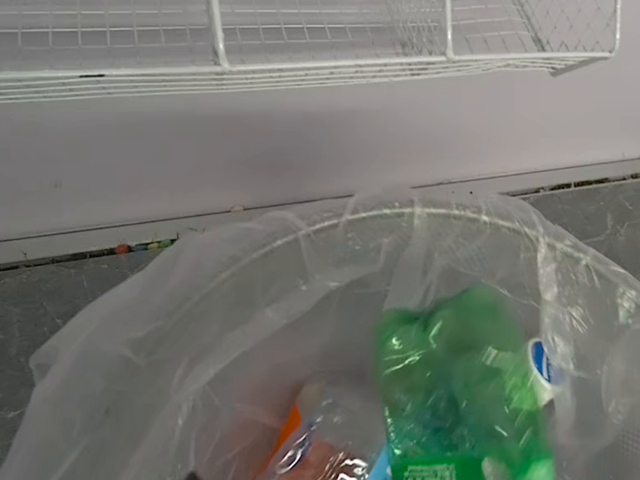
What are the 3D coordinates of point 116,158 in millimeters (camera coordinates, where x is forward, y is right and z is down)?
(550, -166, -69)

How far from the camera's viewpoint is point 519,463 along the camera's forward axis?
0.229 meters

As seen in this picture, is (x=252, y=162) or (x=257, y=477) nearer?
(x=257, y=477)

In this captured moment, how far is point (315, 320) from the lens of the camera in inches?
11.36

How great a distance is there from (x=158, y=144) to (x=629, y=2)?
1.496 feet

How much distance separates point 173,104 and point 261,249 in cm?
30.2

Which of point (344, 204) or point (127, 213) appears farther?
point (127, 213)

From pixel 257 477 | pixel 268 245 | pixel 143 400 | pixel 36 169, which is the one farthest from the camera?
pixel 36 169

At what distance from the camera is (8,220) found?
589 mm

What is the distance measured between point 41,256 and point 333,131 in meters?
0.274

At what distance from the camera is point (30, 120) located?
0.507 m

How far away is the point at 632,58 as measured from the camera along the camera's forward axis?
53.7cm

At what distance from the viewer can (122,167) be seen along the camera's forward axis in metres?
0.558

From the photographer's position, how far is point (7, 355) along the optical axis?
0.529 metres

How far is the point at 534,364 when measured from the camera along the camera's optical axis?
260 millimetres

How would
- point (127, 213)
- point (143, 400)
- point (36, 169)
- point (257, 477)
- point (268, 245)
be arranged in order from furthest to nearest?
point (127, 213) → point (36, 169) → point (257, 477) → point (268, 245) → point (143, 400)

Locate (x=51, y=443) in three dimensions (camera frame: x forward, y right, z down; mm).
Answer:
(196, -74, 55)

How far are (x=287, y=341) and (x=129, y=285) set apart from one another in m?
0.083

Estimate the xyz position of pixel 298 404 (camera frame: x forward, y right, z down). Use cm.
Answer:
(33.3, -0.8, 8.5)

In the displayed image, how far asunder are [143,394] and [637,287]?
20.8cm

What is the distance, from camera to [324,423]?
332 mm
